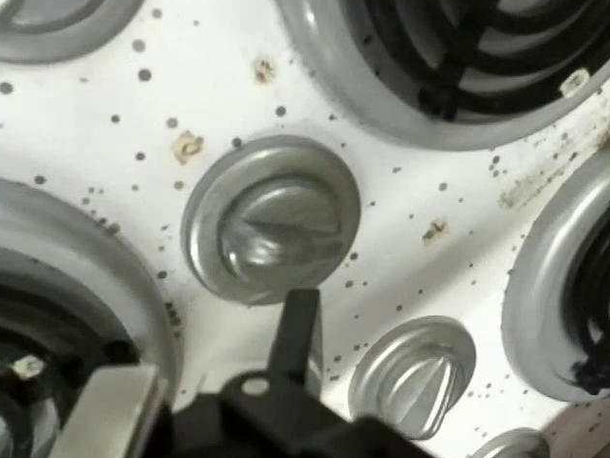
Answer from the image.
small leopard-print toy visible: no
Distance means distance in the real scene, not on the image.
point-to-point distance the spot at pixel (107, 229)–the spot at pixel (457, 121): 10 cm
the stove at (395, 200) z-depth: 22 cm
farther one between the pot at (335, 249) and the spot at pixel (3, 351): pot not found
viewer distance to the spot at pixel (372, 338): 24 cm
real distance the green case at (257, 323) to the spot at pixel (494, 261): not found
